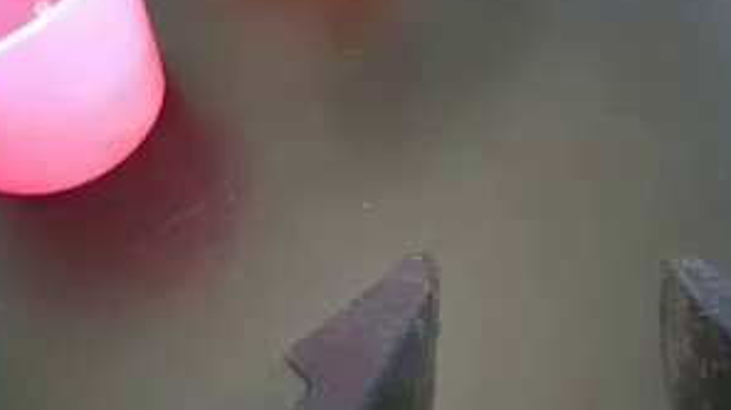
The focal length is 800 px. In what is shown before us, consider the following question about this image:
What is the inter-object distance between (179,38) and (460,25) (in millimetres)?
156

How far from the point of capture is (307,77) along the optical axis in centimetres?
43.0

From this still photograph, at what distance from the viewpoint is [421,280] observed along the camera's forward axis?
0.099m

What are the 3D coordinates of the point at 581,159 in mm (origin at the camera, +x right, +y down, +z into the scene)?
(108, -23, 389)

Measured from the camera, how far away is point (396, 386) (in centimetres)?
7.7

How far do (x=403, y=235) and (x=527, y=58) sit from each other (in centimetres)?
12.3

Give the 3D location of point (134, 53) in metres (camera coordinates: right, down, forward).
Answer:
(-0.106, -0.071, 0.380)

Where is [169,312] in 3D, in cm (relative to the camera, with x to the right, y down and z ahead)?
(-8.7, 4.8, 37.4)

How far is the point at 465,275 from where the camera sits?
0.367 m

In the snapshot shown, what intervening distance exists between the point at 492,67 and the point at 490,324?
14.3 centimetres

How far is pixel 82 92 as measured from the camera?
13.91 inches

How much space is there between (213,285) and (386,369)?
12.32 inches

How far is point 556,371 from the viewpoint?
342 mm

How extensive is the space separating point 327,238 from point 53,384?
132 millimetres

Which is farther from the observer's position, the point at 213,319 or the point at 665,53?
the point at 665,53

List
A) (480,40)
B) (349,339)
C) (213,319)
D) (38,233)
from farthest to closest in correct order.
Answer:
(480,40), (38,233), (213,319), (349,339)

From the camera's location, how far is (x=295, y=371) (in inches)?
2.89

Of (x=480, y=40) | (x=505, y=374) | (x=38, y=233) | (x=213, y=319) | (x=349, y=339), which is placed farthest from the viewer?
(x=480, y=40)

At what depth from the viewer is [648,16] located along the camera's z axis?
1.405 feet

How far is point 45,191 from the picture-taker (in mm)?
408

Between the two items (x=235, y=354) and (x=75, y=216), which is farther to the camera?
(x=75, y=216)

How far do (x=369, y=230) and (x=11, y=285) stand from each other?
16.6cm

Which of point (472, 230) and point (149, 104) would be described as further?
point (149, 104)
